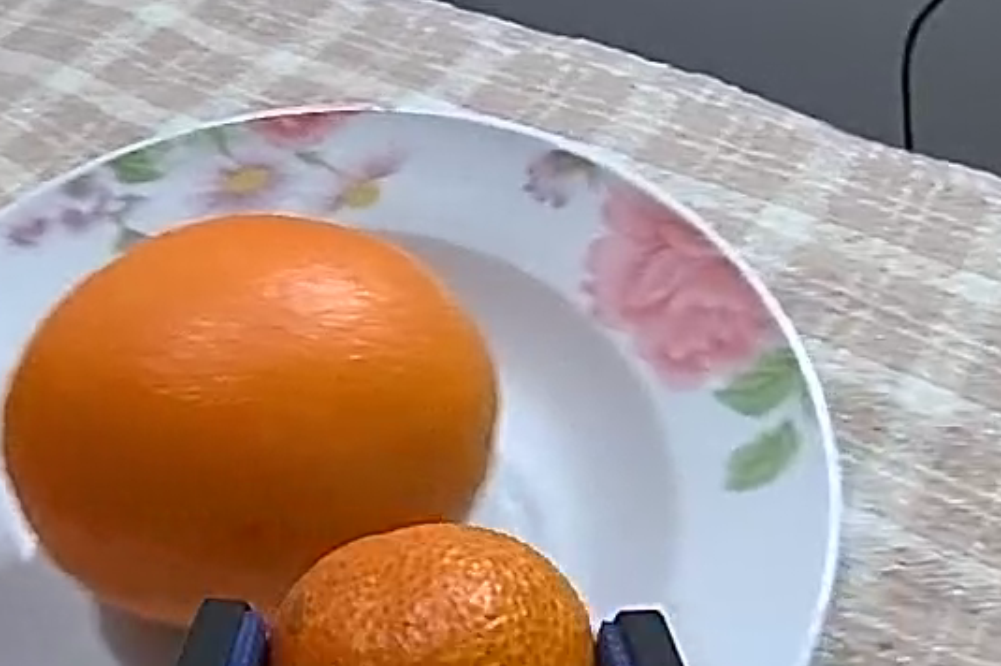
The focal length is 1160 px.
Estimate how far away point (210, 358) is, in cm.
15.5
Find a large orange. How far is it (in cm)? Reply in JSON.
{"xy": [247, 393], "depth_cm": 15.2}
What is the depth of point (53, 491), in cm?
16.0
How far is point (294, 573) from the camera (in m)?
0.15
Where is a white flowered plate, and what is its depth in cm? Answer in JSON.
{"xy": [665, 453], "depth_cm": 19.5}
